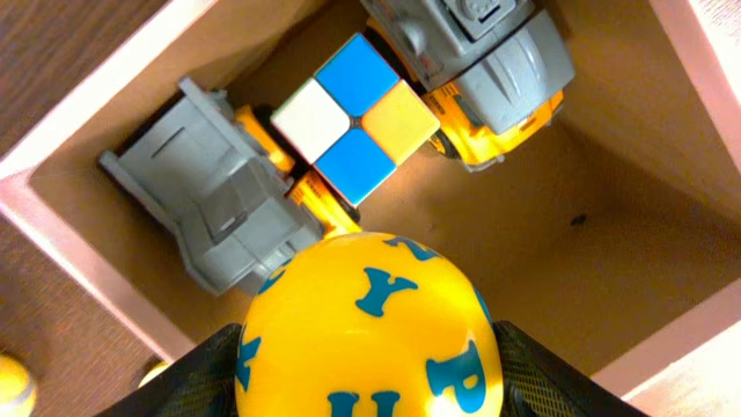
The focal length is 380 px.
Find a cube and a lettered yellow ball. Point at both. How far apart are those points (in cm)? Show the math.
Cube: at (353, 166), depth ≈ 15.9 cm
Lettered yellow ball: at (368, 343), depth ≈ 7.3 cm
Difference in the image plane ≈ 4.5 cm
Depth difference = 15.9 - 7.3 = 8.6 cm
Total distance = √(difference in the image plane² + depth difference²) = √(4.5² + 8.6²) = 9.7 cm
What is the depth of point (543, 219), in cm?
22.4
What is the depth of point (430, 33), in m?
0.137
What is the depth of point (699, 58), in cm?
11.5
